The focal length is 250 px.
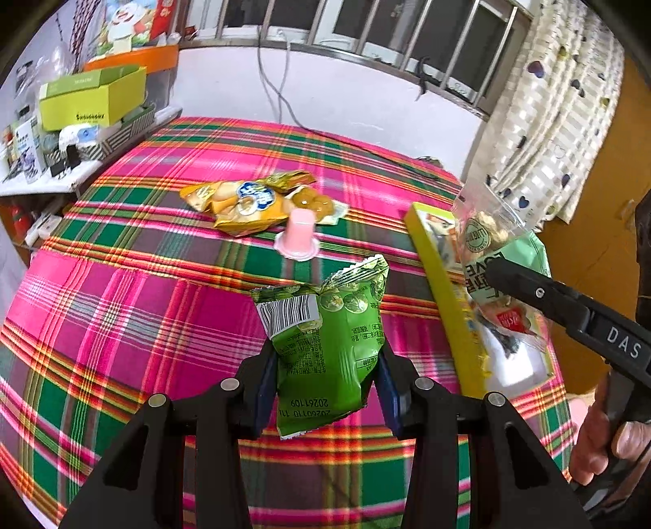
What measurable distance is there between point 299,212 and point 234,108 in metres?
0.633

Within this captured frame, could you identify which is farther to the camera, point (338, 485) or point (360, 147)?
point (360, 147)

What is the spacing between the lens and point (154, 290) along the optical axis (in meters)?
0.187

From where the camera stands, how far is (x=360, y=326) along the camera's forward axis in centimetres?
9.4

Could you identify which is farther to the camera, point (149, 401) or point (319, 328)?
point (319, 328)

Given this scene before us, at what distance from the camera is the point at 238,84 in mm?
554

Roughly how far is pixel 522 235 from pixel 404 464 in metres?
0.182

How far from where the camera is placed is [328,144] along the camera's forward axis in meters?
0.490

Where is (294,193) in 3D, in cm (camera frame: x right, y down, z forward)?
(-3.7, -9.9, 30.0)

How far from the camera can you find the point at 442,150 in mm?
712

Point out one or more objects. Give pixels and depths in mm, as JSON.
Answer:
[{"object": "green snack packet", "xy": [326, 346], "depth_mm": 92}, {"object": "pink jelly cup", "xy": [299, 238], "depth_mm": 240}, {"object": "tray", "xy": [444, 293], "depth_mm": 248}, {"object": "yellow bag", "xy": [240, 204], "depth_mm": 215}, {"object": "plaid cloth", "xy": [122, 326], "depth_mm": 157}]

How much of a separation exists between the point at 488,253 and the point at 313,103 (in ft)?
2.320

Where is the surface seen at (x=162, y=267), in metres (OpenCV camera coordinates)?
(-0.155, -0.006, 0.204)

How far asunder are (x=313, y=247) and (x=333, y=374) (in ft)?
0.605

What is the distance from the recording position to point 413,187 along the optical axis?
1.493ft

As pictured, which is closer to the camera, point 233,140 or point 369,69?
point 233,140

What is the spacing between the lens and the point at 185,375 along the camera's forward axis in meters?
0.154

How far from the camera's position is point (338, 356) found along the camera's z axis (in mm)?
90
